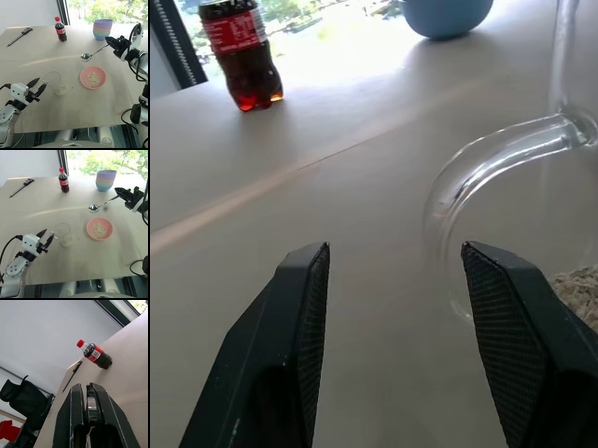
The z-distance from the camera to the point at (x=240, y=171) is 28 cm.
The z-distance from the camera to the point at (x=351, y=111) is 34 cm.
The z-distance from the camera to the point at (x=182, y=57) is 68 cm.
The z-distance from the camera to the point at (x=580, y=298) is 14 cm.
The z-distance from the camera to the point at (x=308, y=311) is 7 cm.
